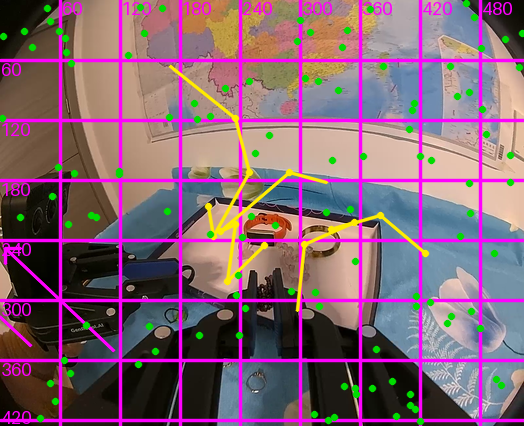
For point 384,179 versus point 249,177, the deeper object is point 249,177.
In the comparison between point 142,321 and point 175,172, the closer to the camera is point 142,321.
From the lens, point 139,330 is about 19.8 cm away.
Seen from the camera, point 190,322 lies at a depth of 20.8 cm.
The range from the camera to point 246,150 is 42.5 cm.
